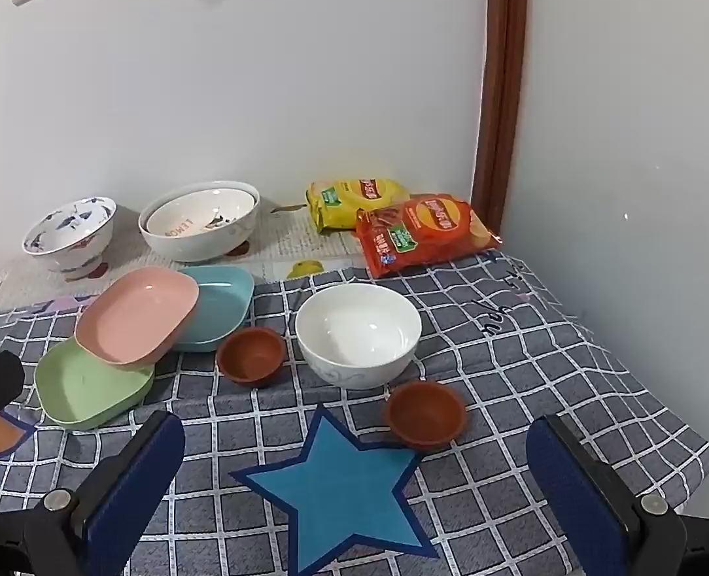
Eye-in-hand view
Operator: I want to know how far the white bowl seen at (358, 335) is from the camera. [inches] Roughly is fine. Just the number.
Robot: 17
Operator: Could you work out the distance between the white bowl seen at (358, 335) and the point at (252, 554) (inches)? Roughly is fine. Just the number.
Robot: 10
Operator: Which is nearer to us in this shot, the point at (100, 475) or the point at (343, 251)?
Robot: point at (100, 475)
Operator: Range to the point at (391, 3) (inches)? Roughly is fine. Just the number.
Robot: 22
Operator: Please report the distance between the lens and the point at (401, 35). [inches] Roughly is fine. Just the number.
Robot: 24
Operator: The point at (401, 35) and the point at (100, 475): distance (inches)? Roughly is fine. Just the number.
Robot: 29
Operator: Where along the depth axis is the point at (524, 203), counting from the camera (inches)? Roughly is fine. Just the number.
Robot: 28
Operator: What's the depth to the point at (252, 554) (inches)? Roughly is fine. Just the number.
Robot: 10
